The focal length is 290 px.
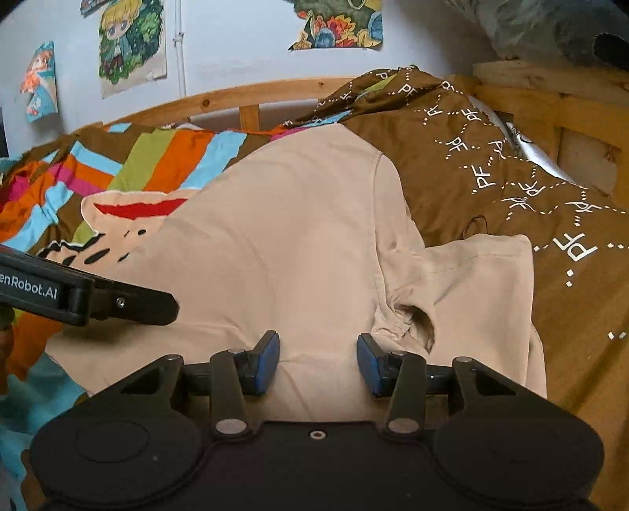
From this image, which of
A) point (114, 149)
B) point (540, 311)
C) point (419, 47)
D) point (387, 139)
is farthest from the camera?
point (419, 47)

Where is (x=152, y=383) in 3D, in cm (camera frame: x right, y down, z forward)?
(-4.7, 3.2, 7.0)

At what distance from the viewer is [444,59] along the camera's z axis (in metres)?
0.565

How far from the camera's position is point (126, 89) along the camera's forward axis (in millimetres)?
607

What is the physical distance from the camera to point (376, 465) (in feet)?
0.148

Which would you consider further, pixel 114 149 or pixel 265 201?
pixel 114 149

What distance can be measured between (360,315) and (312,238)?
55mm

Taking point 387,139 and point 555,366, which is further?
point 387,139

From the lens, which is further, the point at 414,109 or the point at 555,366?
the point at 414,109

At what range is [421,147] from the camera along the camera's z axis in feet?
1.310

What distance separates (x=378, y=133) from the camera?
0.460 meters

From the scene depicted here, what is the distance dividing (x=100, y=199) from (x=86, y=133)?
222 millimetres

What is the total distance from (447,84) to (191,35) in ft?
2.153

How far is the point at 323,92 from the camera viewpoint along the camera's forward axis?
58.5cm

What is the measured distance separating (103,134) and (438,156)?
2.275ft

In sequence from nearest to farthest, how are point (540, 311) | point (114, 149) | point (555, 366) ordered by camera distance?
point (555, 366)
point (540, 311)
point (114, 149)

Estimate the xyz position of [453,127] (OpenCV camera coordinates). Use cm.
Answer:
(21.1, -22.6, 38.7)

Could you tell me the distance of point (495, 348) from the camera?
115 mm

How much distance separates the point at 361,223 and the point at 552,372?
0.144 m

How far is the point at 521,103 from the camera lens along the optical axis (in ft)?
1.211

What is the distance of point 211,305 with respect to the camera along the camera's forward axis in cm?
14.7

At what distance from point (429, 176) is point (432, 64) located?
49.2 centimetres

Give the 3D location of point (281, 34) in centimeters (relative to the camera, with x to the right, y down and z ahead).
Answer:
(-9.4, -59.5, 55.7)
